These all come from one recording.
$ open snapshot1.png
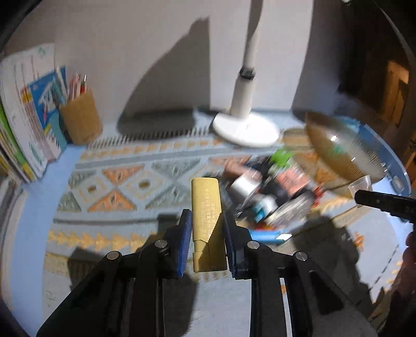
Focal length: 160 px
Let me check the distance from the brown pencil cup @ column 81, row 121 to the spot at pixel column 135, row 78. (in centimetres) 17
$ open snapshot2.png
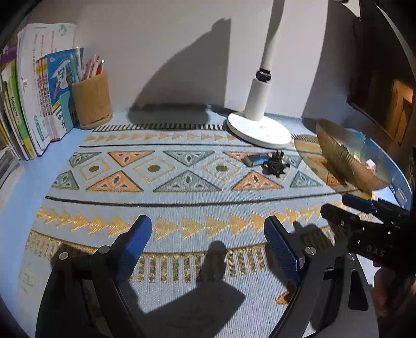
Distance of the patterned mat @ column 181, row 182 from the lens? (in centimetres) 21
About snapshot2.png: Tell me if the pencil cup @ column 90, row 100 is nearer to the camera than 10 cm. no
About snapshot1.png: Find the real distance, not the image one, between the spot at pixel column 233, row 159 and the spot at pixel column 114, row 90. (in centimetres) 34
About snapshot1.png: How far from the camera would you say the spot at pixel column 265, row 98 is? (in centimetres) 41
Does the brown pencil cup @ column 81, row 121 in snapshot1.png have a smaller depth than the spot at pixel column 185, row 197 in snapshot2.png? no
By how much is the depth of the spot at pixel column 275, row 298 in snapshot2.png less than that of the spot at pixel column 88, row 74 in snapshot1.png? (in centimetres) 16
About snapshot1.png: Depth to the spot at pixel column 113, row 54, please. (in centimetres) 25
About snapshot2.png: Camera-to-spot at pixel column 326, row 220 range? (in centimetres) 18
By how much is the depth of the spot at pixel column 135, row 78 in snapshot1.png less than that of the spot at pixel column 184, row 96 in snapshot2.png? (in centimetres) 7
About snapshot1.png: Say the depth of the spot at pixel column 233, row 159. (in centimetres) 29
